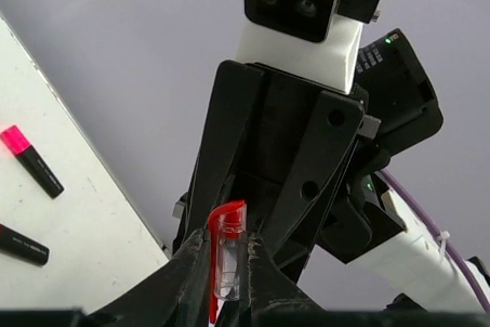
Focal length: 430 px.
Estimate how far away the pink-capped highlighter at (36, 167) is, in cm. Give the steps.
Actual size ≈ 10.2 cm
Opposite edges: (6, 129), (58, 194)
Size in the image = √((58 − 6)² + (194 − 129)²) = 83 px
Distance from the camera = focal length × actual size / size in the image = 430 × 10.2 / 83 = 52.8 cm
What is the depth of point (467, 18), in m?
0.58
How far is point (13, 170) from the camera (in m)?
0.53
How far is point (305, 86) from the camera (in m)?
0.19
